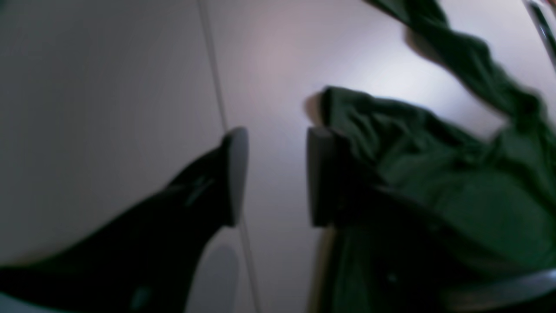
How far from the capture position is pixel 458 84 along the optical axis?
307 millimetres

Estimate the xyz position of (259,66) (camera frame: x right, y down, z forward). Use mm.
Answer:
(-19, -77, 197)

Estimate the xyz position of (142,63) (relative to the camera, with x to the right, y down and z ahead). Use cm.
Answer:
(-9.6, -6.5, 16.1)

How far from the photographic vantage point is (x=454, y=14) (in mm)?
330

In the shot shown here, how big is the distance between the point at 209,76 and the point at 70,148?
98 millimetres

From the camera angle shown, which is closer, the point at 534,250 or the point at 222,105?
the point at 222,105

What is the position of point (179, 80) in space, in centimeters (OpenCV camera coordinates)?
(-7.4, -5.6, 16.8)

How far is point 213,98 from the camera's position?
0.17 meters

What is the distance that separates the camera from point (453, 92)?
299 mm

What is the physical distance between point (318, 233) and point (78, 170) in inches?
6.55

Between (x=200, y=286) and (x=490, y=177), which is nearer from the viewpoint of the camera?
(x=200, y=286)

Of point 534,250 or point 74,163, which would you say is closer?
point 74,163

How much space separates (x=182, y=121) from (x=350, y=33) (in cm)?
19.4

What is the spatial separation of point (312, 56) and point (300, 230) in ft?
0.52

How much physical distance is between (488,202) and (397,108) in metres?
0.17

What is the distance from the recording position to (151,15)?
17.1 centimetres

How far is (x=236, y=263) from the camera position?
0.16 metres

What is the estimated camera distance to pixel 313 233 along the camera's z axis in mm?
190

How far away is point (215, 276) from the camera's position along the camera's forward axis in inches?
6.07

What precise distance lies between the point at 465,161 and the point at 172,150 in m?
0.31

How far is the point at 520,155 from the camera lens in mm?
327
